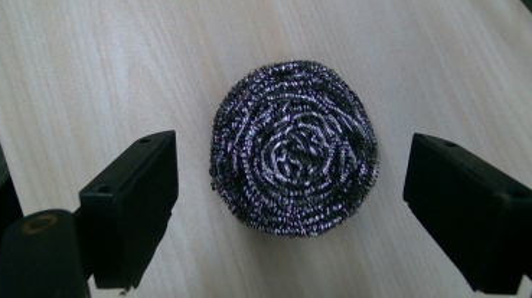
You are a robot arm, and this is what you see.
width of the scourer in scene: 0.055 metres
